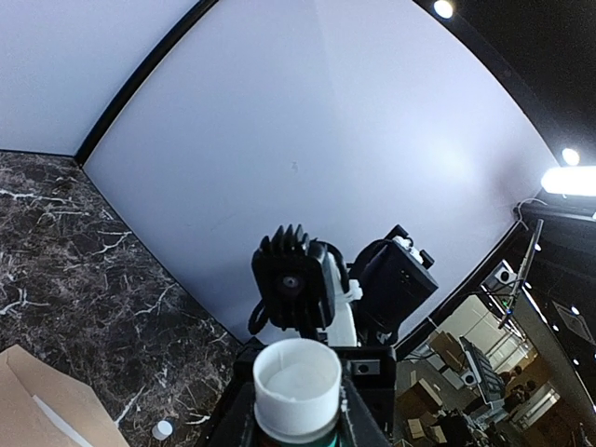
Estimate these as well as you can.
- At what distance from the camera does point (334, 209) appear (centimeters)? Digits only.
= 75
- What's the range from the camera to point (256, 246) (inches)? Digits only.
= 31
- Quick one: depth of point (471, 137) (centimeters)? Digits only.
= 68
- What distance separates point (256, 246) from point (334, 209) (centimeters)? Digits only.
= 21
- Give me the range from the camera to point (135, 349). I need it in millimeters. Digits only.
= 468
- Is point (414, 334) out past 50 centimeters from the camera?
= yep
